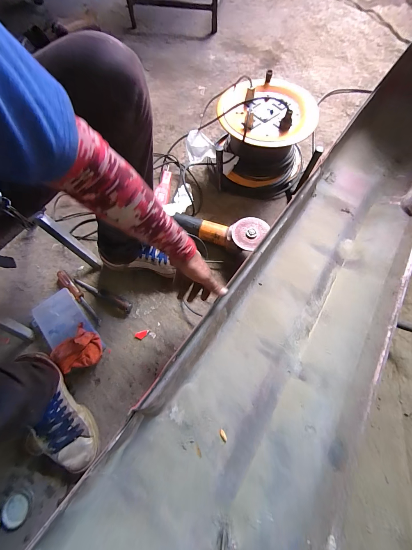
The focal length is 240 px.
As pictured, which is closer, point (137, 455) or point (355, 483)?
point (137, 455)

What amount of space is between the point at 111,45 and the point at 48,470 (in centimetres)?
77.4

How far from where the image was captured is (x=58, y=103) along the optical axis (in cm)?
20.8

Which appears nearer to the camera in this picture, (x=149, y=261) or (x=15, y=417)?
(x=15, y=417)

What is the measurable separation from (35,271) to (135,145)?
0.542 metres

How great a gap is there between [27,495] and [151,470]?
32.3 cm

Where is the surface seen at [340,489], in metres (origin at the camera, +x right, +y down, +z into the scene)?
(0.203, 0.324, 0.370)

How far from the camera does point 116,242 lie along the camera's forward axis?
0.564 meters

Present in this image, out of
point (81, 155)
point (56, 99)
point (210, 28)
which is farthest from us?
point (210, 28)

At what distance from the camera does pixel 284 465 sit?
1.357ft

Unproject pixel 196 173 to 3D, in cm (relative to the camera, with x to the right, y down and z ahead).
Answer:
(-3.7, -36.6, 84.9)

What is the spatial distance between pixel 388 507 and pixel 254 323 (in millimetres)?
454

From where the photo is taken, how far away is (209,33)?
4.033ft

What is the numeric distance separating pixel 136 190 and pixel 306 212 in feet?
1.964

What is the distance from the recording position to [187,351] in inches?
18.16

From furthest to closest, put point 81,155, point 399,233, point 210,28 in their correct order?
point 210,28 → point 399,233 → point 81,155

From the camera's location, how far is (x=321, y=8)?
1.295m

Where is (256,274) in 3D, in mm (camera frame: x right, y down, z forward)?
(132, -3, 631)

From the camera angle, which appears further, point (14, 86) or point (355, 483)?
point (355, 483)

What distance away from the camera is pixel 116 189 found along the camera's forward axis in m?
0.310

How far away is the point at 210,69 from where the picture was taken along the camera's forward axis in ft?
3.605

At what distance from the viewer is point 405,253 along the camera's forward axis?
619mm

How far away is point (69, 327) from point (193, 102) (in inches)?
39.52
